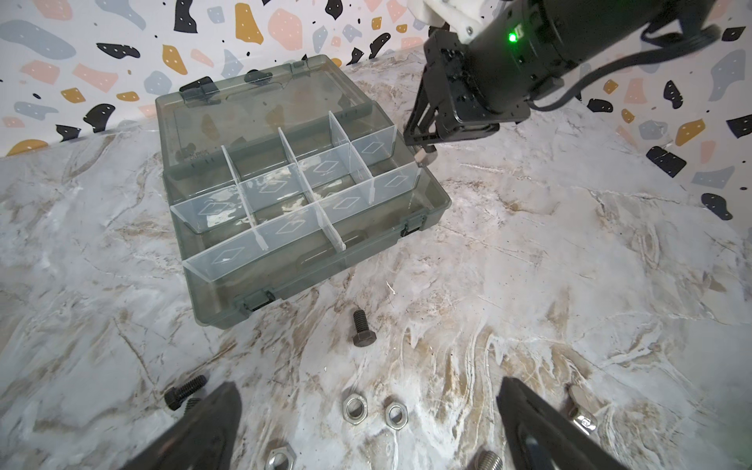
tool tip to the matte black hex screw @ 360,327: 19 cm
